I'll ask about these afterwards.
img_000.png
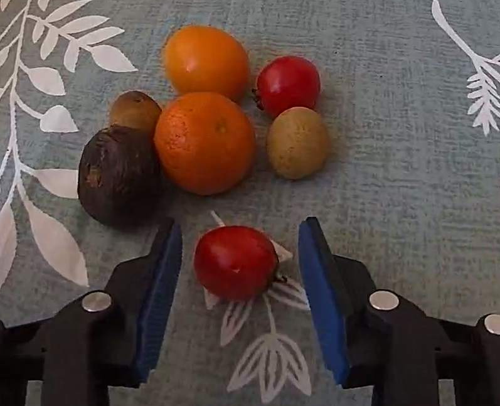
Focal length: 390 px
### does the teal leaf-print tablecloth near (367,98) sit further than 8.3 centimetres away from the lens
yes

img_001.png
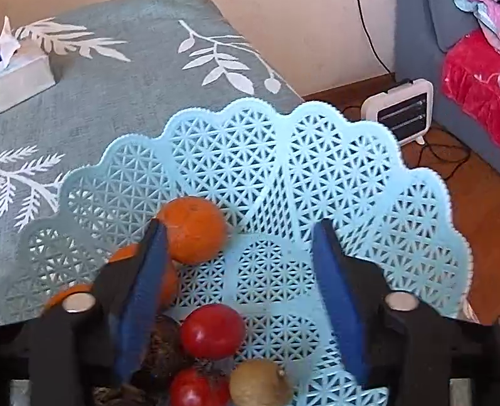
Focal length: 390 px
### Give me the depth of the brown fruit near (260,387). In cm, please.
14.6 centimetres

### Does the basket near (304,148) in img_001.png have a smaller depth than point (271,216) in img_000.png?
no

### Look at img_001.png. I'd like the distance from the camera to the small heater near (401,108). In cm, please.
122.9 centimetres

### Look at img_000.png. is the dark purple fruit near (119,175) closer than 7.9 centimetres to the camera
no

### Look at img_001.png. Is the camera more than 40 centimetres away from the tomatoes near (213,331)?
no

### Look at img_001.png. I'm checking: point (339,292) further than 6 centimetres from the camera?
yes

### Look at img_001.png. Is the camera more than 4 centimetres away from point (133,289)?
yes

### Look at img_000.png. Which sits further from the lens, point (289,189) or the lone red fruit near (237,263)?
point (289,189)

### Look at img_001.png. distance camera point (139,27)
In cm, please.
49.2 centimetres

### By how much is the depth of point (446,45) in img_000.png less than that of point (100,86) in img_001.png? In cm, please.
19.9 centimetres

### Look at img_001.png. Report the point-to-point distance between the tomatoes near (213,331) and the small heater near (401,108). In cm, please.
125.1 centimetres

